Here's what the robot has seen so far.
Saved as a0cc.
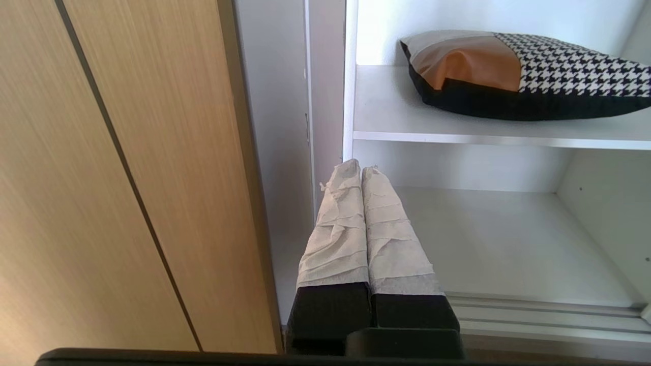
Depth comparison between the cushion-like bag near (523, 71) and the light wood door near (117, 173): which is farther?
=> The cushion-like bag
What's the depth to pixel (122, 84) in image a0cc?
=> About 32.8 centimetres
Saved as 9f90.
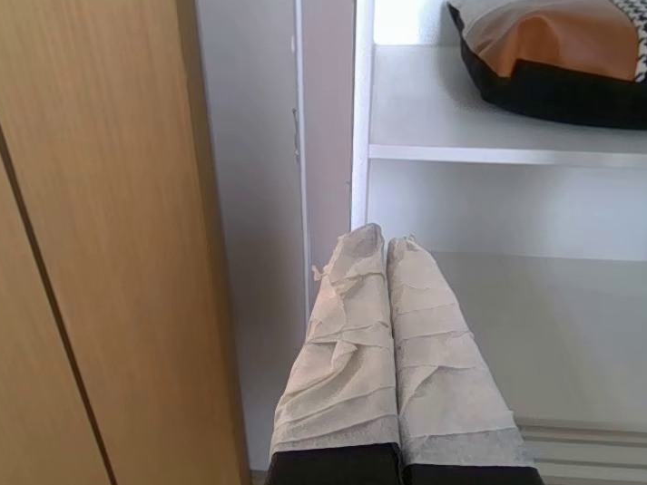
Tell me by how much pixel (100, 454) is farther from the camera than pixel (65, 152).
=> About 18.2 centimetres
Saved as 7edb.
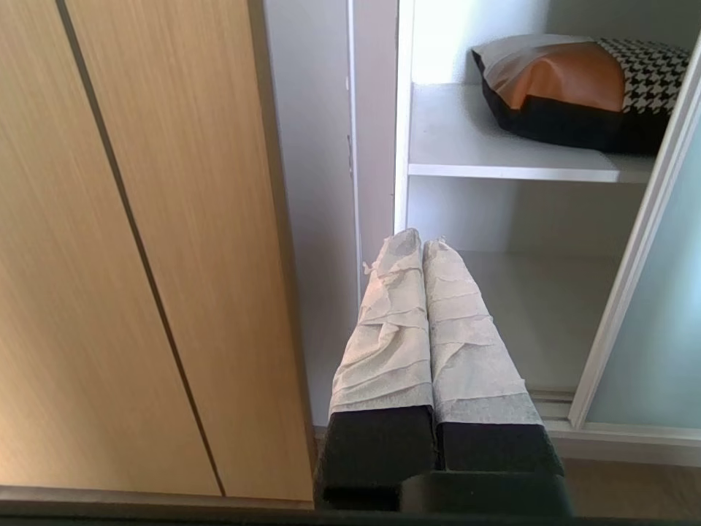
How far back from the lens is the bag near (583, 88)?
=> About 66.1 centimetres
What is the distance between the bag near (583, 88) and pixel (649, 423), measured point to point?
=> About 62.6 centimetres
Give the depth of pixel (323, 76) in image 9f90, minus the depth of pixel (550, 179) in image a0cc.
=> -57.6 centimetres
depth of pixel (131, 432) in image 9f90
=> About 59.9 centimetres
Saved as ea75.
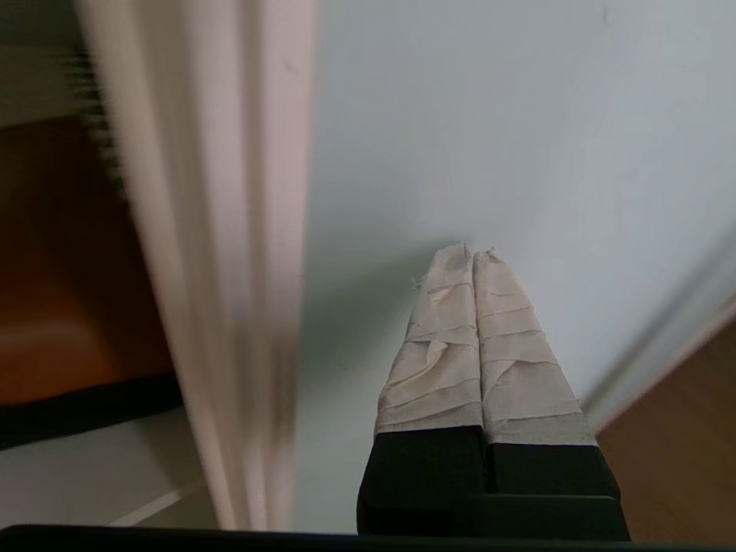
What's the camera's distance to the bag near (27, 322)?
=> About 27.6 centimetres
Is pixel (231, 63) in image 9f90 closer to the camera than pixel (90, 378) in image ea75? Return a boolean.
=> False
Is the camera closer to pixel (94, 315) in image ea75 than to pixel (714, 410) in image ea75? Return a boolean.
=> True
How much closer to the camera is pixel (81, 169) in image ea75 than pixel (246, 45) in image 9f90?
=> 16.6 centimetres
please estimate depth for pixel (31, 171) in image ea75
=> About 36.8 centimetres
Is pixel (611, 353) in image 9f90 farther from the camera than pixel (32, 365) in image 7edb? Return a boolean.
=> True
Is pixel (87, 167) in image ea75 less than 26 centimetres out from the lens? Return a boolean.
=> False
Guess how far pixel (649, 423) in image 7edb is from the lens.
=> About 85.3 centimetres
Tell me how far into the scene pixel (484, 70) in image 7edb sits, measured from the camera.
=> About 83.8 centimetres
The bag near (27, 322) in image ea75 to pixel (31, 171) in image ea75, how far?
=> About 14.4 centimetres
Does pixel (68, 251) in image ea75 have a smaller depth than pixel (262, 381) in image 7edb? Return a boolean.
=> True
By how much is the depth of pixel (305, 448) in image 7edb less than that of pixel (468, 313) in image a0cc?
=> 15.6 centimetres
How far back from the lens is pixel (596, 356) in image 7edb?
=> About 77.4 centimetres
